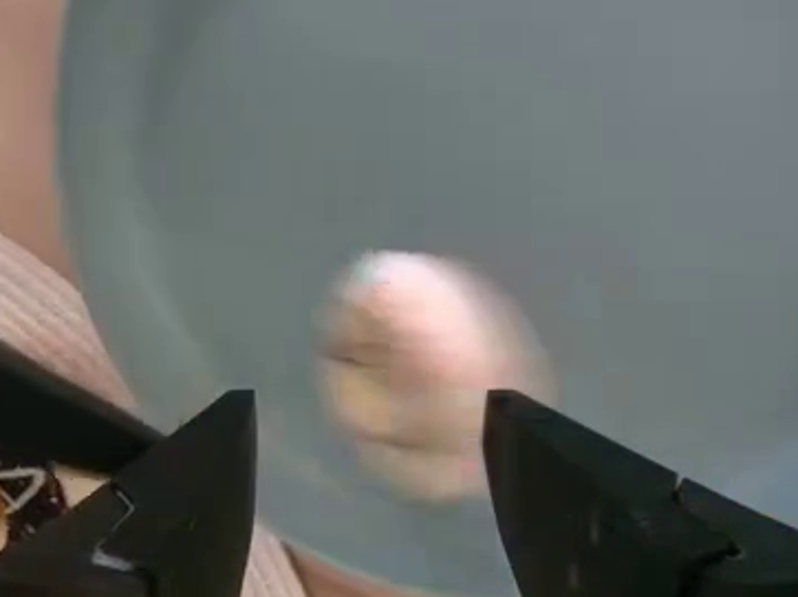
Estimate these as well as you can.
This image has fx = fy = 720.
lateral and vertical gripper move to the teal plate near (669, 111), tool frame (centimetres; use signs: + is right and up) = [5.4, 4.4]
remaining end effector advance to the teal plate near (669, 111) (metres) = 0.038
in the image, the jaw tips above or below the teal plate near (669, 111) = below
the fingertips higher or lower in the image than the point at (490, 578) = higher
